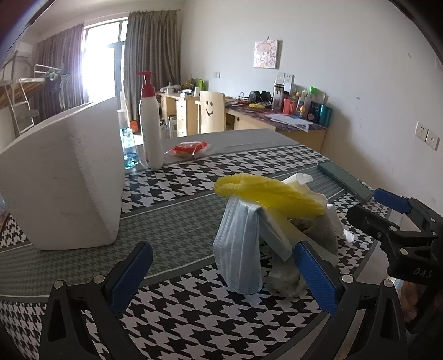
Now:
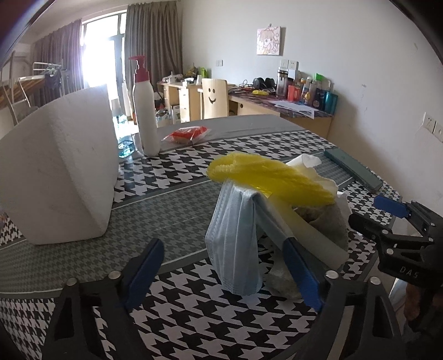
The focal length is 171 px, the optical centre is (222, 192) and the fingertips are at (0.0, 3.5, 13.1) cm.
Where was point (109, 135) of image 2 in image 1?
[118, 147]
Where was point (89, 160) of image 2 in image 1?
[103, 172]
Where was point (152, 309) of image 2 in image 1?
[164, 309]
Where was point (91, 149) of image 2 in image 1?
[103, 160]
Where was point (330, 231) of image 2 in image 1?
[322, 239]
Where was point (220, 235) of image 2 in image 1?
[228, 242]
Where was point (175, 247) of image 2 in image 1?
[184, 254]
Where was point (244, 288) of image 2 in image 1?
[248, 289]
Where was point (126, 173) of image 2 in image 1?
[131, 184]
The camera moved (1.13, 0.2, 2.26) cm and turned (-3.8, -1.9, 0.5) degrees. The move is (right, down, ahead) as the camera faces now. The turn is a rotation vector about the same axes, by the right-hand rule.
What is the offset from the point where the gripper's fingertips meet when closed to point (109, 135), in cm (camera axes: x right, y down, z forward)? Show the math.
Same point in image 1: (118, 147)
Lens distortion: too large to triangulate
Depth by eye ≈ 21.5 cm
Right of the camera ≈ -17.8 cm
Down from the camera ≈ -9.1 cm
Offset = (right, down, depth) - fingertips = (-17.8, -9.1, 21.5) - (0.0, 3.5, 13.1) = (-17.8, -12.6, 8.4) cm
Would the fingertips close on that exact spot? no
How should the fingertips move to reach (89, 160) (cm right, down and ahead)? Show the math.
Same point in image 1: (103, 172)
Lens distortion: too large to triangulate
Depth by eye ≈ 14.4 cm
Right of the camera ≈ -14.7 cm
Down from the camera ≈ -3.6 cm
Offset = (right, down, depth) - fingertips = (-14.7, -3.6, 14.4) - (0.0, 3.5, 13.1) = (-14.7, -7.1, 1.3) cm
Would the fingertips close on that exact spot? no
